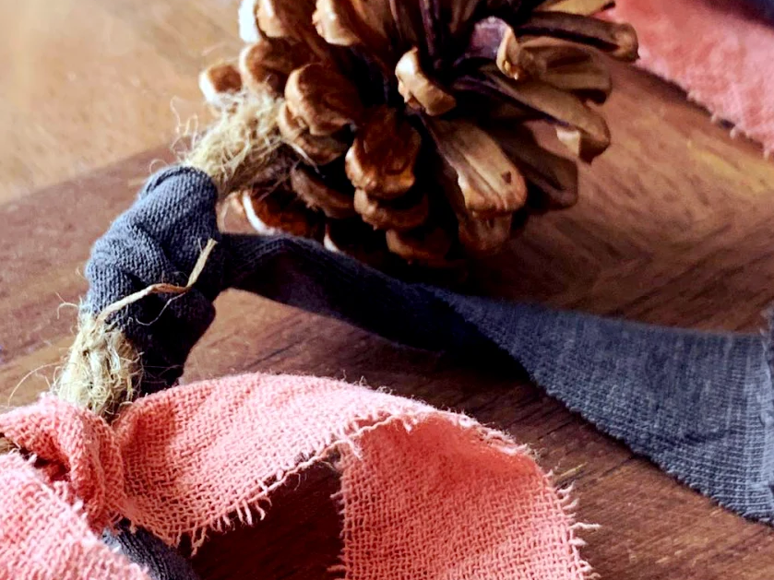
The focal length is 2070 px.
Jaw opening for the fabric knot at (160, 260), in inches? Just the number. 0.6
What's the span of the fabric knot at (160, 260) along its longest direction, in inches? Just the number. 1.0
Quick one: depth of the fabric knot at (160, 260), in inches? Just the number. 8.9
